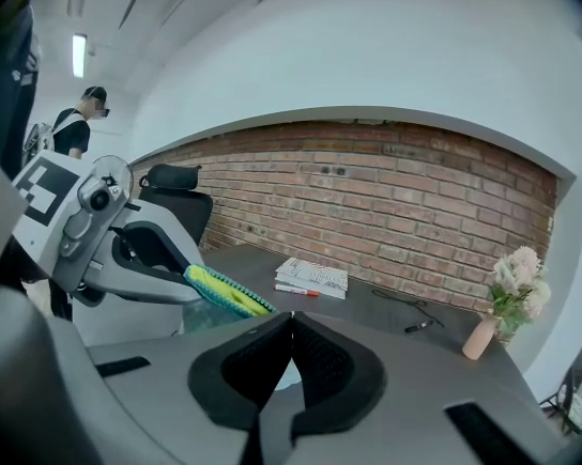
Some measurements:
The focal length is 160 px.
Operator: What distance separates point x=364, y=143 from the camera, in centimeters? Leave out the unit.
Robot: 58.8
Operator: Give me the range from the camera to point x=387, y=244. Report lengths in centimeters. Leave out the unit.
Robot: 58.4
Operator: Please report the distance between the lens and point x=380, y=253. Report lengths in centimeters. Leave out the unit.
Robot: 60.2
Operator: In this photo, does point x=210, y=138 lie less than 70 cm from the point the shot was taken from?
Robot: nope
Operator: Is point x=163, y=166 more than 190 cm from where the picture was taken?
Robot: nope
